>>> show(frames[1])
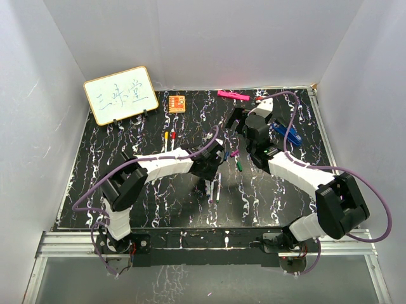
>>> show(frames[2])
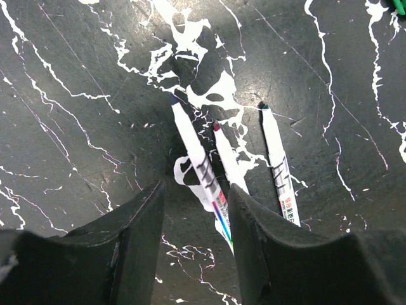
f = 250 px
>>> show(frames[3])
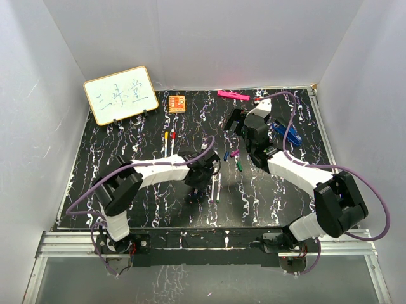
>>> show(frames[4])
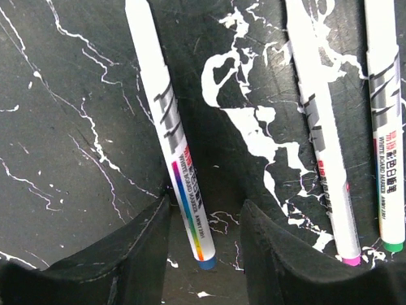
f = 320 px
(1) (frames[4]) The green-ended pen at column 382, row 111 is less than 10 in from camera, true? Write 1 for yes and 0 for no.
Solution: 1
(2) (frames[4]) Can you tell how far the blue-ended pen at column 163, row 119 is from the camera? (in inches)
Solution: 4.8
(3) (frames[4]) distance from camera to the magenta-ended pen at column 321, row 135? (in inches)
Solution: 4.8
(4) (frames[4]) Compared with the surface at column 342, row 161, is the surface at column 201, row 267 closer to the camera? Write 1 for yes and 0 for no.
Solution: 0
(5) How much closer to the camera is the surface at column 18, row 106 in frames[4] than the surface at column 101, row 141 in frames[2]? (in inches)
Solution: 0.9
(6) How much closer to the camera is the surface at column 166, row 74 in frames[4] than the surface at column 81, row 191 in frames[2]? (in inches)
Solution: 1.7
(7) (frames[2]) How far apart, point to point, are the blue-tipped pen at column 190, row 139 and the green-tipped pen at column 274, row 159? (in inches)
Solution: 2.0
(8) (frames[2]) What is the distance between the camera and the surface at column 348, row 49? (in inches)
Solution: 5.3
